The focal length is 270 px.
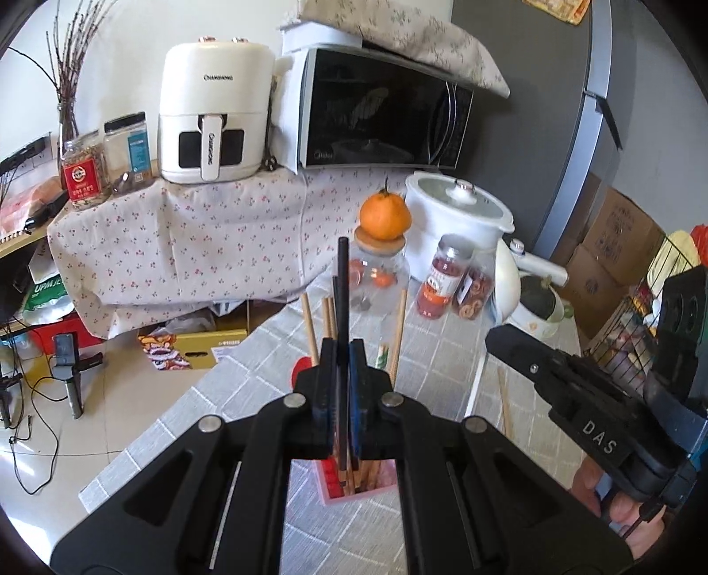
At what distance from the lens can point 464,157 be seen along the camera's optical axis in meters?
0.803

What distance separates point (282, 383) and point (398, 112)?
564 millimetres

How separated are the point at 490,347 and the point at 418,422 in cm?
10.3

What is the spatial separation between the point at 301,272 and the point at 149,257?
0.354 metres

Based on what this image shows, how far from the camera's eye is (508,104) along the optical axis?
1.924 feet

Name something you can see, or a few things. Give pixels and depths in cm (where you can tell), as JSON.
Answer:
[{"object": "black chopstick", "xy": [342, 283], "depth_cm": 13.5}, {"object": "pink utensil holder", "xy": [370, 489]}]

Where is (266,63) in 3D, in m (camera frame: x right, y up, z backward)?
(-0.146, 0.417, -0.388)

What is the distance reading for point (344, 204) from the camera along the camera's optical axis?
2.086 ft

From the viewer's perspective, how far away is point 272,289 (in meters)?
0.611

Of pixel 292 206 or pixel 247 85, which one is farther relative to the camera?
pixel 292 206

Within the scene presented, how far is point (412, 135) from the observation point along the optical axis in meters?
0.561

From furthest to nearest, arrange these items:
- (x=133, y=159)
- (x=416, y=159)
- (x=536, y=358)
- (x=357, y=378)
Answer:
1. (x=416, y=159)
2. (x=133, y=159)
3. (x=536, y=358)
4. (x=357, y=378)

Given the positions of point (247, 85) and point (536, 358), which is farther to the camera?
point (247, 85)

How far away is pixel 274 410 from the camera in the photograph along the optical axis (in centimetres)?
7.3

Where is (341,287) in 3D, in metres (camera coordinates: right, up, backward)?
(0.000, -0.004, -0.135)

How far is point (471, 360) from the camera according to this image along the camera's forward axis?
405 mm

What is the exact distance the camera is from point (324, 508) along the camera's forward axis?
8.62 inches

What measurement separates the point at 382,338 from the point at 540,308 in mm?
297
